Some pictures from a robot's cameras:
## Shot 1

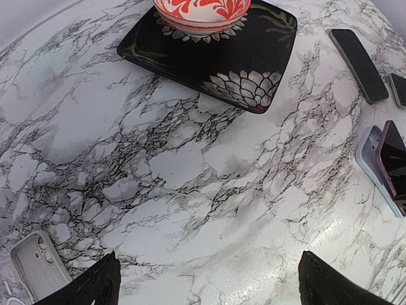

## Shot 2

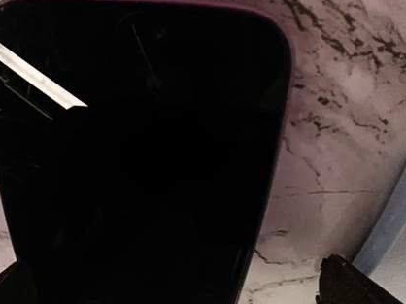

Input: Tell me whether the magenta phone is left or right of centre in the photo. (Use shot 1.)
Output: right
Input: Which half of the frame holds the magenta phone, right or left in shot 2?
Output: left
